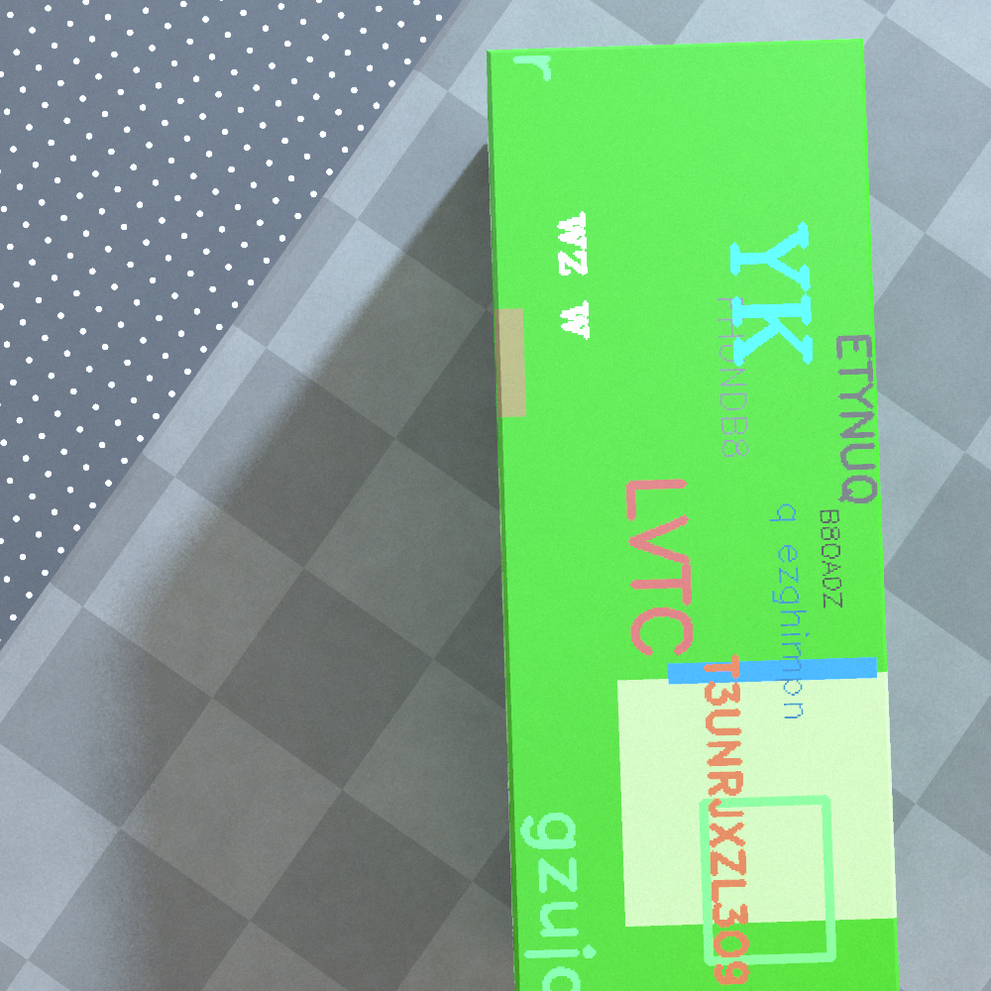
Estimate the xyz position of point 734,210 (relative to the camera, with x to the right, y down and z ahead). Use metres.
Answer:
(0.045, -0.054, 0.312)

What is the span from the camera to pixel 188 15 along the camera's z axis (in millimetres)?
1005

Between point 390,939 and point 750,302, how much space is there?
0.169 m

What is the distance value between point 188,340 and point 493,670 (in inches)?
26.02

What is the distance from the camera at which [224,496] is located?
0.380m

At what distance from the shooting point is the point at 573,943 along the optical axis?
308mm

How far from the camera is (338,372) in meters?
0.381

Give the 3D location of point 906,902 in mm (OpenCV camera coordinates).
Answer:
(94, 93, 378)

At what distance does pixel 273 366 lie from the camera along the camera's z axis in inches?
15.00

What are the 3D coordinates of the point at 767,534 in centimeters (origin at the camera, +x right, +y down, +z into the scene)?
(5.1, 0.7, 31.0)

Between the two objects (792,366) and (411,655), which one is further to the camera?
(411,655)

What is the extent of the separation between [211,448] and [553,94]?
4.77 inches

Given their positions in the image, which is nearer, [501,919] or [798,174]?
[798,174]

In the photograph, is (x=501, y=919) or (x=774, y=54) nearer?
(x=774, y=54)

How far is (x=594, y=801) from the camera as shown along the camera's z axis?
1.013 ft

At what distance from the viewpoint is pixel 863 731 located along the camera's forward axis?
309 millimetres

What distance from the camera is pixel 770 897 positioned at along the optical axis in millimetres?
308

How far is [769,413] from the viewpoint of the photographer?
0.311 m

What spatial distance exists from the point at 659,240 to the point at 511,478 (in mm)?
53

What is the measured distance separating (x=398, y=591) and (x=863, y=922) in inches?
5.08
